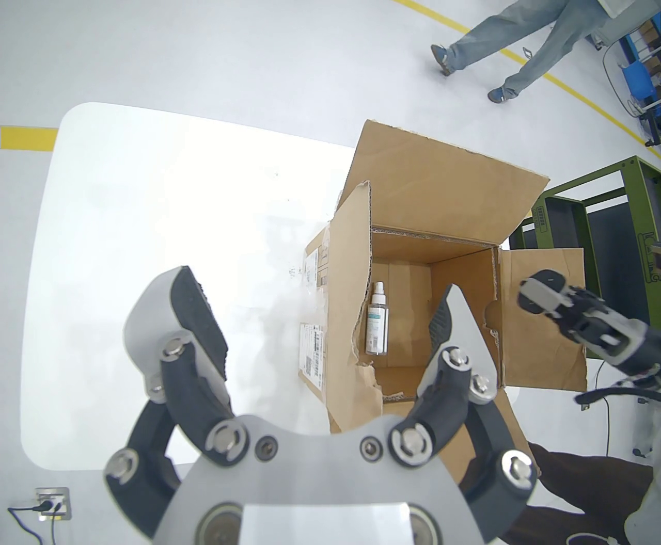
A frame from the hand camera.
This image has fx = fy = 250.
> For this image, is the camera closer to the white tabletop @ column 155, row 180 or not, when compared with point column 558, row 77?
Yes.
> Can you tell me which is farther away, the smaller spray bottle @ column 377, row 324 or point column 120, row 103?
Point column 120, row 103 is the more distant one.
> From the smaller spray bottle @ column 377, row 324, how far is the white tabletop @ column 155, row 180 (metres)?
It's about 0.464 metres.
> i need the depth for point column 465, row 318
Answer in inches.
Somewhere near 4.0 inches.
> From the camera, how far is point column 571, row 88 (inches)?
About 86.9 inches.
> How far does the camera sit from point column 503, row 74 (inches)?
It's roughly 70.9 inches from the lens.
